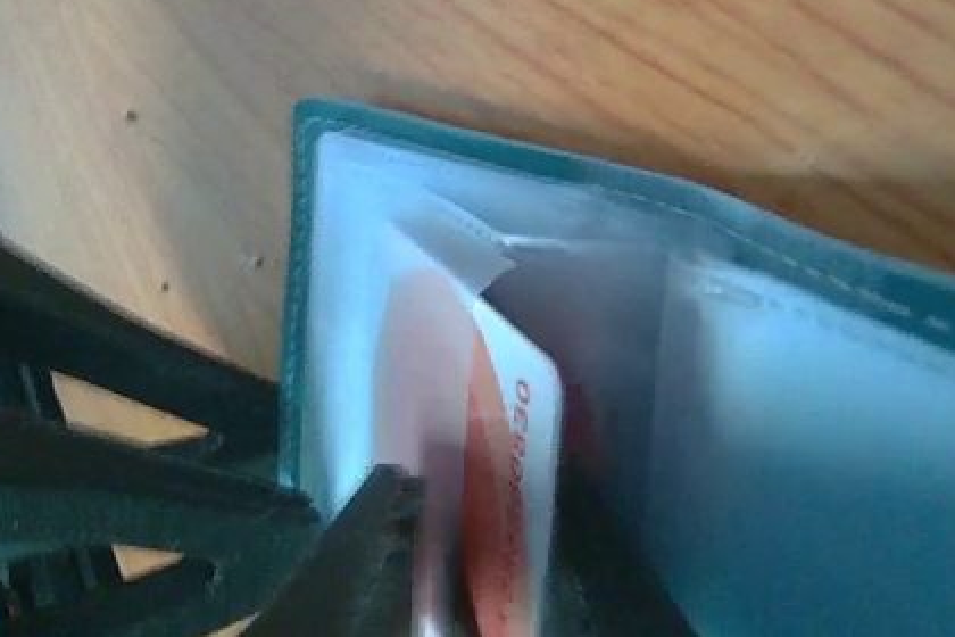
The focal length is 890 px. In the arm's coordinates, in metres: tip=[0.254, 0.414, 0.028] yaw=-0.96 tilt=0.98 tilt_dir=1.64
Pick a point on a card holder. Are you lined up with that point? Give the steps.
Card holder: at (906, 485)
Where the gripper would land if it went straight down: (485, 501)
Gap right in the image ≈ 0.040 m
Gap up in the image ≈ 0.010 m
Image right, in the arm's axes = (cos(yaw), sin(yaw)) = (cos(-0.96), sin(-0.96)) = (0.574, -0.819)
Image up, in the arm's axes = (-sin(yaw), cos(yaw)) = (0.819, 0.574)
Move = gap right * image right + gap up * image up = 0.040 * (0.574, -0.819) + 0.010 * (0.819, 0.574) = (0.031, -0.027) m
New position = tip + move = (0.254, 0.414) + (0.031, -0.027) = (0.285, 0.387) m
Distance to move = sqrt(0.031^2 + (-0.027)^2) = 0.041 m
Lined up (within 0.02 m)? 0.041 >= 0.02, so no
